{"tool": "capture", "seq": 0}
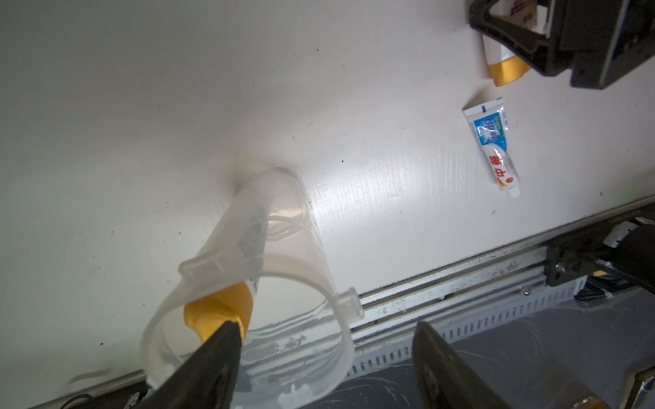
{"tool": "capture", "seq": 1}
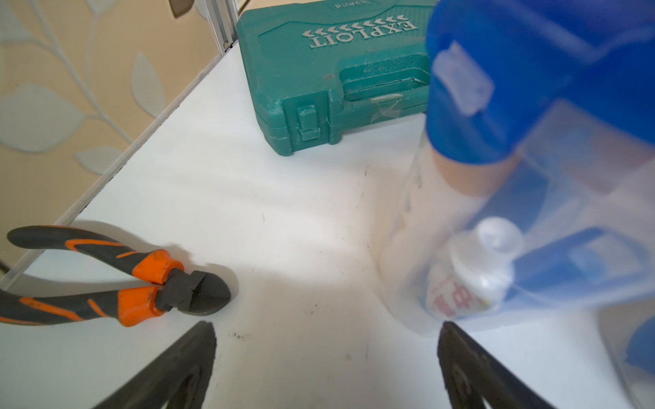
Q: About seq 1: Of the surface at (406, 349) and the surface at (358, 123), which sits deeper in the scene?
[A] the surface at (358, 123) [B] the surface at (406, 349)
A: A
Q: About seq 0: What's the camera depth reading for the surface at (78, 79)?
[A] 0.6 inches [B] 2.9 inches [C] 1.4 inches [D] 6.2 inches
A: D
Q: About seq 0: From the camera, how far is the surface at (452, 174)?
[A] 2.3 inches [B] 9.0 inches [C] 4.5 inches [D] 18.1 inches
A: B
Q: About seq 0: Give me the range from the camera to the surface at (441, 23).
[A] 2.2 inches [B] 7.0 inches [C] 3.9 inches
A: B
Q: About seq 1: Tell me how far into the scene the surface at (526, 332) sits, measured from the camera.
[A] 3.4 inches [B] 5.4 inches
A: B
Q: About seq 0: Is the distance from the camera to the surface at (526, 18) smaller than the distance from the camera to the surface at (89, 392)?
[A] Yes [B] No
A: A
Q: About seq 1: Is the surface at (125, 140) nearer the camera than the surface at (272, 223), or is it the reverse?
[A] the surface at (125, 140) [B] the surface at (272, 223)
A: B
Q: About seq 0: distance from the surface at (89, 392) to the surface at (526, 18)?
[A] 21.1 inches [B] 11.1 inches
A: A
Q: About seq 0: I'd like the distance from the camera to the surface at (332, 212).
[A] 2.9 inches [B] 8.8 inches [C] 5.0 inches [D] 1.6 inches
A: B
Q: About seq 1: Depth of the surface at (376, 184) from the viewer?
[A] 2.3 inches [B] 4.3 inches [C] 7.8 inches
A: C
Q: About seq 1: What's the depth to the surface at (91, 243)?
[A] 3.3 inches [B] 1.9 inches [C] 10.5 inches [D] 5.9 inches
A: D
